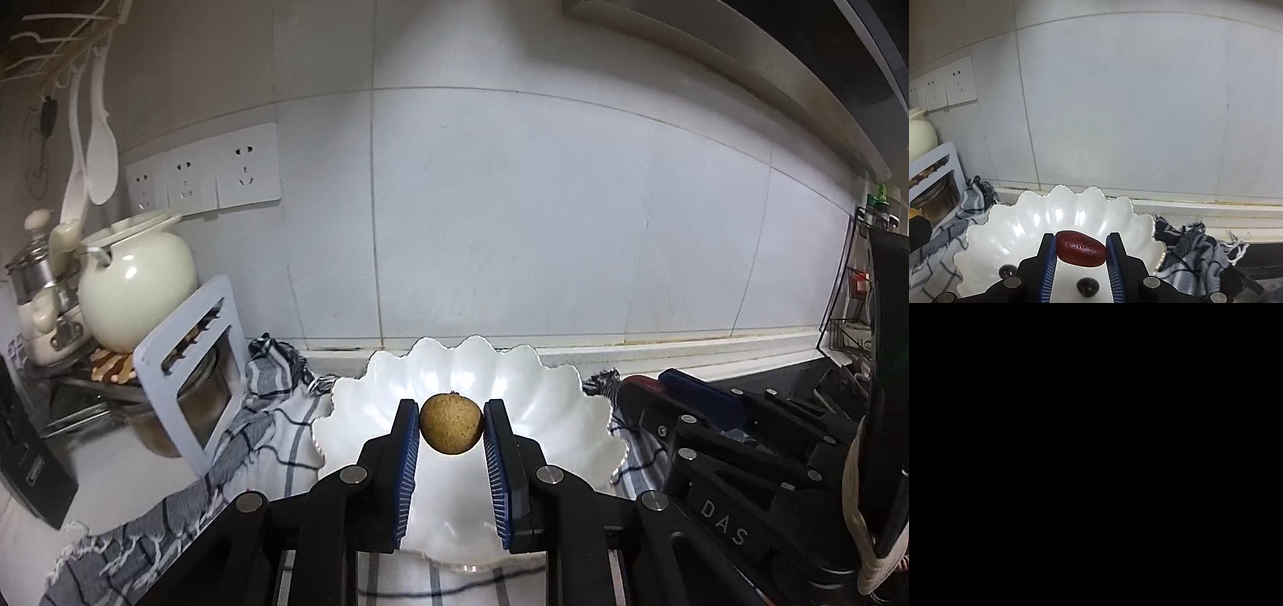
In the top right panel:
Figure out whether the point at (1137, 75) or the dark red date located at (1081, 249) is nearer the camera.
dark red date located at (1081, 249)
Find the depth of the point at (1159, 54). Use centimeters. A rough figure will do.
30
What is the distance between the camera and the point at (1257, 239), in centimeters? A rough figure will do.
32
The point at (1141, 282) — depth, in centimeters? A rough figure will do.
7
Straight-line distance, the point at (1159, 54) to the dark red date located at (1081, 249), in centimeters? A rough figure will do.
29
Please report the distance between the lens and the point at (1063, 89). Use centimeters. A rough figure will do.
36
